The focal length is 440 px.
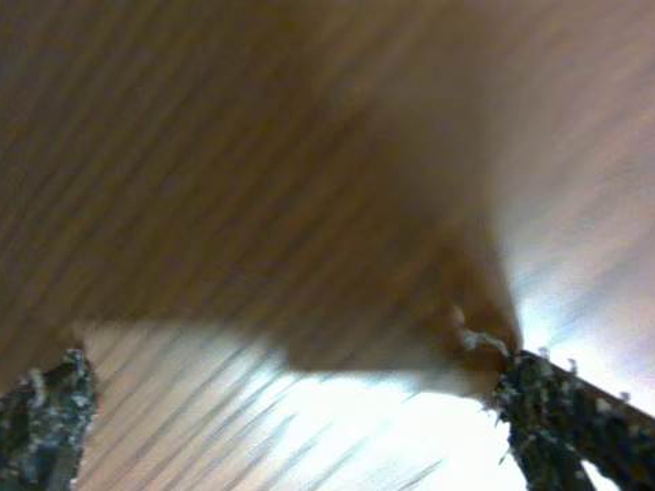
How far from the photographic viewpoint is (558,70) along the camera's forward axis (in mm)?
80

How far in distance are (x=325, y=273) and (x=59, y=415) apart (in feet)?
0.18

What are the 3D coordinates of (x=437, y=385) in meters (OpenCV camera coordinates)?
(0.024, 0.030, 0.099)

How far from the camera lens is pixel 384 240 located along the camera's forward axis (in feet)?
0.28

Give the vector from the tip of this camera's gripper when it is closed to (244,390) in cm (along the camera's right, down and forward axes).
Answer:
(-0.9, -0.3, 0.0)

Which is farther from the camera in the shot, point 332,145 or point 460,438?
point 460,438

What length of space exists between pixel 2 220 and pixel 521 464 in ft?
0.37

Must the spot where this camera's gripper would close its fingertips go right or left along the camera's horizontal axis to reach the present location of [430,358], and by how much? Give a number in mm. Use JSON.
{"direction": "right", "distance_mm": 31}

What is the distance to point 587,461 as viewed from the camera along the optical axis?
0.243 ft

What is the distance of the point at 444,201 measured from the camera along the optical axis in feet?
0.28

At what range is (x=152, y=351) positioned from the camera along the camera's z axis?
9.0 centimetres

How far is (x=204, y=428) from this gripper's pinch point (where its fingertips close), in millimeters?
20

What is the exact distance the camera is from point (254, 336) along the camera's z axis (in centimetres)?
9.1

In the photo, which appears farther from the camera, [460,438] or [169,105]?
[460,438]

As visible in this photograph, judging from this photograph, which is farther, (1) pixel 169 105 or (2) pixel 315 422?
(2) pixel 315 422

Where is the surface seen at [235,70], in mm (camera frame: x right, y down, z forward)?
(-16, -30, 74)

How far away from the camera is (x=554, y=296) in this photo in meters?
0.09

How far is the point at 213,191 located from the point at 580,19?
69mm

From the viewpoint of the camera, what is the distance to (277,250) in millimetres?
85

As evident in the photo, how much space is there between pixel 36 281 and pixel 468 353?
0.09m

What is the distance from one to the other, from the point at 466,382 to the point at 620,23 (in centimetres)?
7.3

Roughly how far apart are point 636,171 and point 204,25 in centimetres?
8.2

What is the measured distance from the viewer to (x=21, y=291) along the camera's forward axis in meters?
0.08

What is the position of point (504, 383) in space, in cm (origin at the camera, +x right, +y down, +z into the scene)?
(3.7, 2.9, 9.7)
